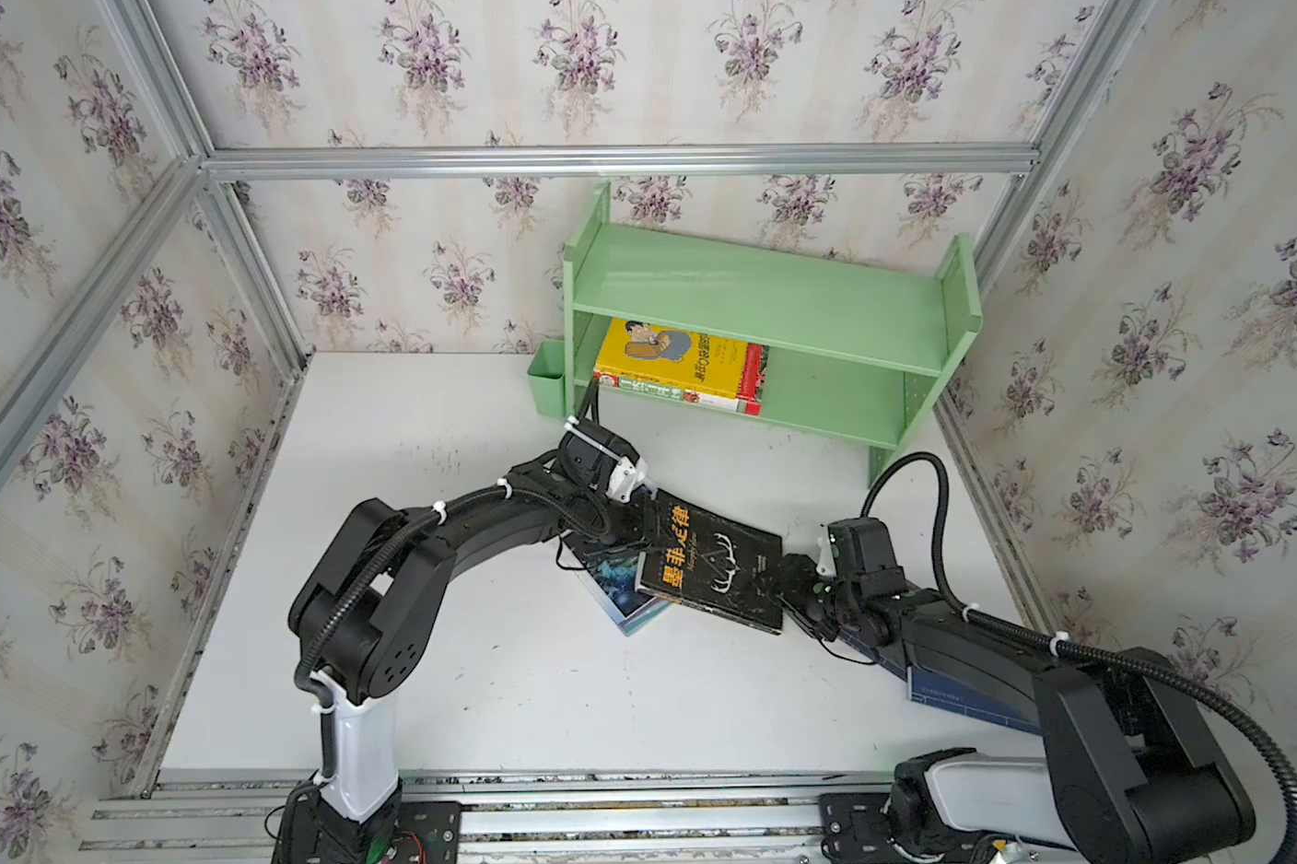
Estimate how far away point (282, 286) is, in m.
1.167
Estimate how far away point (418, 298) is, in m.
1.196
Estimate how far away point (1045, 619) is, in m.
0.966
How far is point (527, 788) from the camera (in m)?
0.801
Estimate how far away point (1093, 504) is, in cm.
91.8
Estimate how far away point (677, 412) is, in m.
1.004
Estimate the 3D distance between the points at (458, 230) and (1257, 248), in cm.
101.5
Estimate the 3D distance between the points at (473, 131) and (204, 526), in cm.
70.7
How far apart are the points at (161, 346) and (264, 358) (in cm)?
27.7
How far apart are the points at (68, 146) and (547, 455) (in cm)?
63.9
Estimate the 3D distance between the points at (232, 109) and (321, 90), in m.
0.138
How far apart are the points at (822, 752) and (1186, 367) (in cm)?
62.7
